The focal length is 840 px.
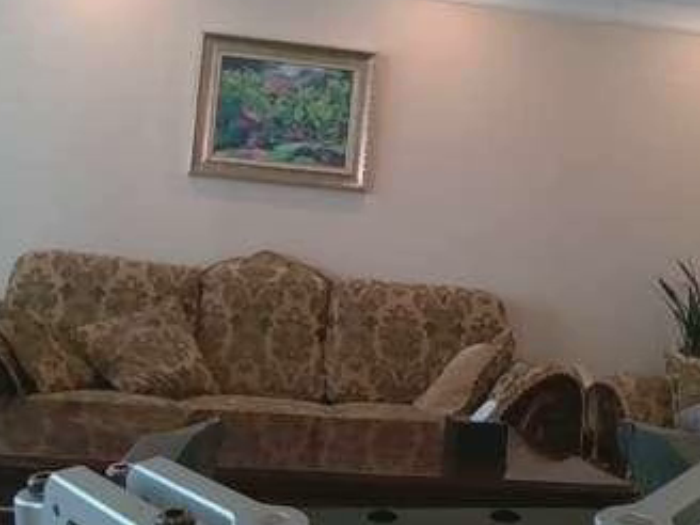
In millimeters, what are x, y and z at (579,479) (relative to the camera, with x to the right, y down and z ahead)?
(484, 457, 1754)

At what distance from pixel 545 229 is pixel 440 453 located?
2.17 m

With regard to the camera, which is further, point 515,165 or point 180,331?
point 515,165

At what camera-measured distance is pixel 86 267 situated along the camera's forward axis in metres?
3.39

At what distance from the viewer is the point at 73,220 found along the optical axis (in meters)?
3.67

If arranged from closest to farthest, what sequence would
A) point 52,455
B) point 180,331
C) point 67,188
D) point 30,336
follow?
point 52,455, point 30,336, point 180,331, point 67,188

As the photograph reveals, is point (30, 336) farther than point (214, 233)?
No

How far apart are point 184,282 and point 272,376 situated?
1.716 ft

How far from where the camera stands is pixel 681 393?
8.474 feet

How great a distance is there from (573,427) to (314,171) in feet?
5.34

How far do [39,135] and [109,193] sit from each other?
391 mm

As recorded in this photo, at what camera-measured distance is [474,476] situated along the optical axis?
1.73 metres

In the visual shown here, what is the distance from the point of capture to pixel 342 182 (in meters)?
3.80

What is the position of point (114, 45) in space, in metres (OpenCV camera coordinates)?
(-1.046, -0.965, 3.729)

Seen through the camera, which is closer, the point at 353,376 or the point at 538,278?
the point at 353,376

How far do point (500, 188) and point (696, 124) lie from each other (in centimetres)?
106.6

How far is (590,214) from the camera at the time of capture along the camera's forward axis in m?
3.94

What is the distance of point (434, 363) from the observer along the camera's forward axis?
344.2 centimetres

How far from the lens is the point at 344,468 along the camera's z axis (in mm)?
1695

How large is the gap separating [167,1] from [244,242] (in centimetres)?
114.2

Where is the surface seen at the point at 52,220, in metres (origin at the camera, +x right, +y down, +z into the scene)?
(-1.286, -0.182, 3.660)

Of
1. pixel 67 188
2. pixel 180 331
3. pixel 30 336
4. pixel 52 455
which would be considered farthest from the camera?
pixel 67 188

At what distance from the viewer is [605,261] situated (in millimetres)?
3930
